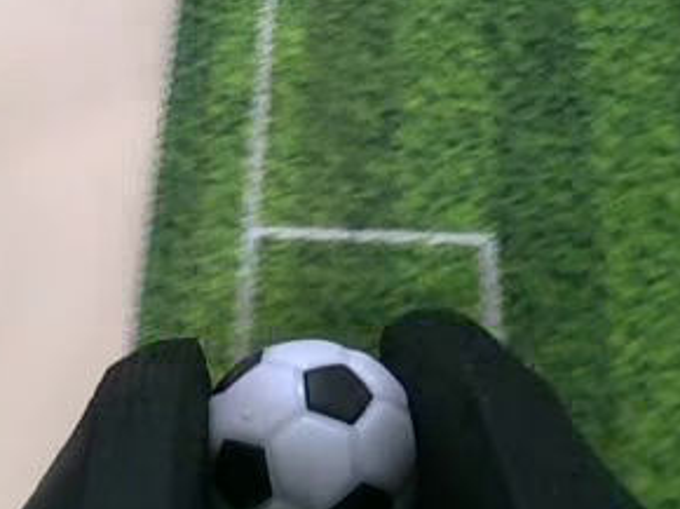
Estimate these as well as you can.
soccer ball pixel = (313,453)
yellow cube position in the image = not found
